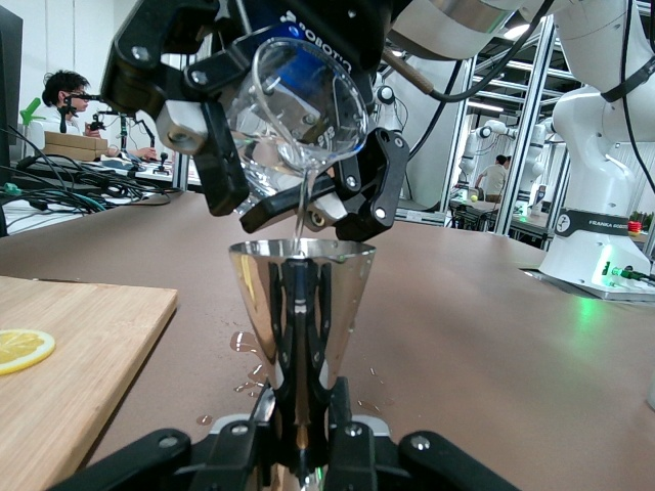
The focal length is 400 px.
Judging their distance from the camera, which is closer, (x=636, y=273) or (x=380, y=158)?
(x=380, y=158)

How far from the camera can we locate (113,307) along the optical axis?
13.73 inches

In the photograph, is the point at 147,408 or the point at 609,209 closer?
the point at 147,408

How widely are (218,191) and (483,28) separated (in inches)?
8.37

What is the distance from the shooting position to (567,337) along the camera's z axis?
1.646 ft

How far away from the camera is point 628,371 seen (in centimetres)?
42.0

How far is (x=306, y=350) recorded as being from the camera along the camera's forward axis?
0.367 feet

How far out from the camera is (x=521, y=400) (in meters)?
0.330

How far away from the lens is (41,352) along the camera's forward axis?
258mm

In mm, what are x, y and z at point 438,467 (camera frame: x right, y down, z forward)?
(27, 55, 99)

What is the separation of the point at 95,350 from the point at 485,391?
30.7 centimetres

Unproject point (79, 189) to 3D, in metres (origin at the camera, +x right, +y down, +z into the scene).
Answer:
(-0.595, -0.142, 0.930)

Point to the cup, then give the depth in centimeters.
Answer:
(303, 114), 18.8 centimeters

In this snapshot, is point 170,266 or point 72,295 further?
point 170,266

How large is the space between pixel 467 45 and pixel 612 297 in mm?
667

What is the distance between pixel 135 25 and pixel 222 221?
31.25 inches

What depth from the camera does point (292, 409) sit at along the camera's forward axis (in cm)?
11.9

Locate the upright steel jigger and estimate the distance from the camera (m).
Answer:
[303,303], 0.107 m

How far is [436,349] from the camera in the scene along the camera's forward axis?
407 mm
